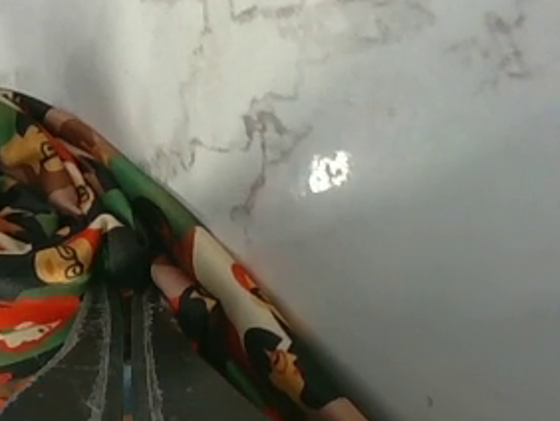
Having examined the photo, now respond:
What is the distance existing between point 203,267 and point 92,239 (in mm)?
22

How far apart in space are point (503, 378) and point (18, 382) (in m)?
0.09

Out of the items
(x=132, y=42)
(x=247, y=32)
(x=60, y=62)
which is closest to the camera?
(x=247, y=32)

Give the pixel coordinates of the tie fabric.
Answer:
(8, 253)

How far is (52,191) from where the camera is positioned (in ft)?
0.47

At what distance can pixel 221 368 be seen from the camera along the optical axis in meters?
0.12

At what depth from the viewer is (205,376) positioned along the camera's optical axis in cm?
9.8

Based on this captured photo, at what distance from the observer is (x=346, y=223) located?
0.10m

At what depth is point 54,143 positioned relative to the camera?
146mm

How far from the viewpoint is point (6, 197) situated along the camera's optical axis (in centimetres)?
14.1

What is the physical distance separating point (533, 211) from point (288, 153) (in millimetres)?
35

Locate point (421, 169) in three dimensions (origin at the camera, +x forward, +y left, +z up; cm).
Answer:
(8.6, -1.5, 0.4)

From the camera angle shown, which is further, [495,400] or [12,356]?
[12,356]

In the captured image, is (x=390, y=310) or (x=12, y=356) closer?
(x=390, y=310)

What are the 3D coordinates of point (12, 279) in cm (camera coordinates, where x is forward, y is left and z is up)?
(12.8, 4.6, -1.2)

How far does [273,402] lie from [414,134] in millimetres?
51

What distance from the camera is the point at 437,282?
91mm

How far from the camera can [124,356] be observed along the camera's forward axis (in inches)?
4.31
